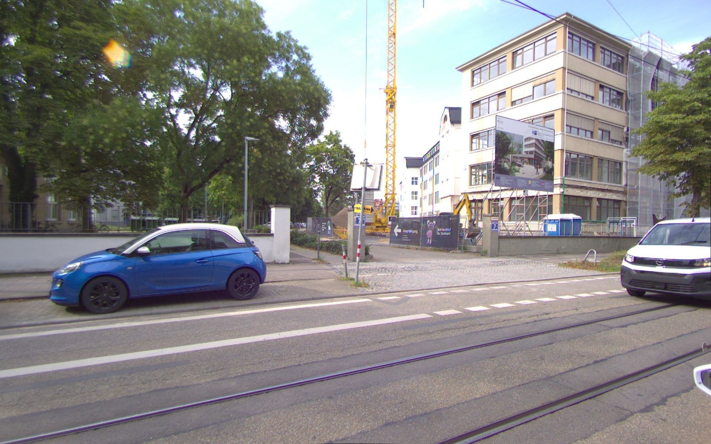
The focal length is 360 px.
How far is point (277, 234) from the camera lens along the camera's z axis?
40.6ft

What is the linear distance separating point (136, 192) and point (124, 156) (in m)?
2.22

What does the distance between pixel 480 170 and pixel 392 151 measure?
13.8 meters

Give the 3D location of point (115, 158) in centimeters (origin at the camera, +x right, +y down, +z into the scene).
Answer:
(-1007, -266, 1515)

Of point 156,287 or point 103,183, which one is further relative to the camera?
point 103,183

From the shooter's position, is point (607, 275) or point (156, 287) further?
point (607, 275)

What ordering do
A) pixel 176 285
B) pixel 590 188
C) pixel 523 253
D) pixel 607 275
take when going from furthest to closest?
pixel 590 188 > pixel 523 253 > pixel 607 275 > pixel 176 285

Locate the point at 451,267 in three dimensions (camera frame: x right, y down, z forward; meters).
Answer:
(3.36, 1.47, 13.14)

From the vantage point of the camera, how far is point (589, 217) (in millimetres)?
38390

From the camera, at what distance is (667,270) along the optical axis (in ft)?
25.9

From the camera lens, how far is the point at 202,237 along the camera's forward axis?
277 inches

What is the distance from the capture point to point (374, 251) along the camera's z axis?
57.6 feet

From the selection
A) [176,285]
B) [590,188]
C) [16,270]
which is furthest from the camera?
[590,188]

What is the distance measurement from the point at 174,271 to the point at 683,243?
10.8 meters

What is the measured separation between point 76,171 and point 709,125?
32858 mm

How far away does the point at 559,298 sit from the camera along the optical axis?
7645 mm

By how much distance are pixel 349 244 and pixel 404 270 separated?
9.55 feet

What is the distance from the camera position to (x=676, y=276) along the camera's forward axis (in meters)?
7.80

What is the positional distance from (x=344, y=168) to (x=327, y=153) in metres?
3.04

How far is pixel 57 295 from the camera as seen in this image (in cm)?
591

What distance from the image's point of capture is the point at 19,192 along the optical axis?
17454 millimetres

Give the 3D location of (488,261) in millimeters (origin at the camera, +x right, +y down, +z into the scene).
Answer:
(5400, 1442, 15057)

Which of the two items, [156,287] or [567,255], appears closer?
[156,287]
